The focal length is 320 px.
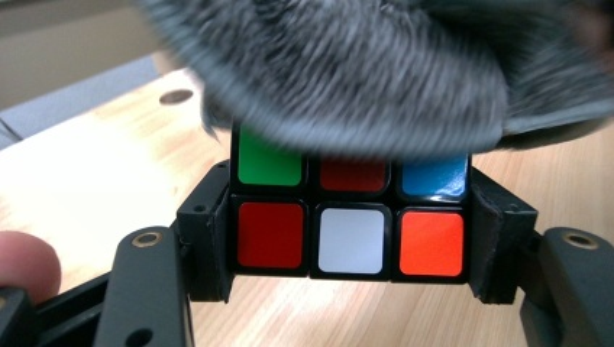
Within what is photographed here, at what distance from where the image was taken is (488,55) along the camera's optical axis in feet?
0.29

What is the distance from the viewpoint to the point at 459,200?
7.8 cm

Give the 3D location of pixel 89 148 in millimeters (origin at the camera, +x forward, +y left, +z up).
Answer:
(368, 257, 30)

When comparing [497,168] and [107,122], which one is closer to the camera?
[497,168]

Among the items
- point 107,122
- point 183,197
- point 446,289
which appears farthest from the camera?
point 107,122

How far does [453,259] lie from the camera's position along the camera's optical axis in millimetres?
77

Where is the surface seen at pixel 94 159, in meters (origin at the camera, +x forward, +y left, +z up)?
(0.348, 0.236, 0.015)

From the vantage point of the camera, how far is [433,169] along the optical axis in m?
0.08

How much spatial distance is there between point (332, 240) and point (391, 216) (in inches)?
0.62

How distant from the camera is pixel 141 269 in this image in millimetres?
60

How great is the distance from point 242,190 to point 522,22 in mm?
86

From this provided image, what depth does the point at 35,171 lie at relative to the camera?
0.34 meters

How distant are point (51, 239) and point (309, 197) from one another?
0.29 metres

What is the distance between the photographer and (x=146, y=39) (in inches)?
61.20

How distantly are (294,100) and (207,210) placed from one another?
0.03m

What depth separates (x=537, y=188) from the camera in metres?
0.27

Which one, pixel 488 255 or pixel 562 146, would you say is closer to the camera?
pixel 488 255
